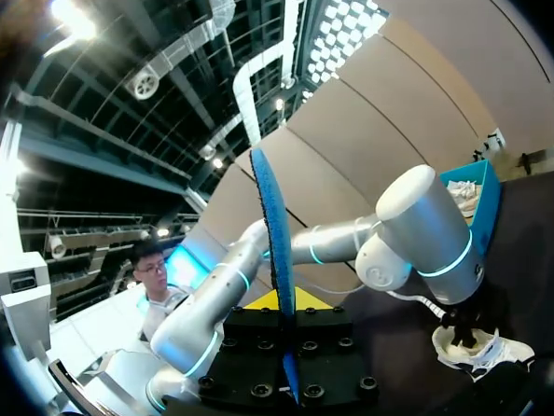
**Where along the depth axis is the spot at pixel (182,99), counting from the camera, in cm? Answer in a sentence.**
The depth of the spot at pixel (182,99) is 546.5 centimeters.

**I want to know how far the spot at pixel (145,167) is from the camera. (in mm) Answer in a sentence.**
In this image, the depth of the spot at pixel (145,167) is roughly 6217 millimeters.

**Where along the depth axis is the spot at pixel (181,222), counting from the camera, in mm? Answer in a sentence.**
From the viewpoint of this photo, the spot at pixel (181,222) is 8250 millimeters away.

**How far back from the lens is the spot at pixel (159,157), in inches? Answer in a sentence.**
The spot at pixel (159,157) lies at roughly 252.5 inches from the camera.

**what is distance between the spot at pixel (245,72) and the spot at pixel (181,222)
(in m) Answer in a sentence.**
In the real scene, the spot at pixel (245,72) and the spot at pixel (181,222) are separated by 6.733 meters, point to point.

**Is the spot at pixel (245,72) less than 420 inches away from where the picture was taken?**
Yes.

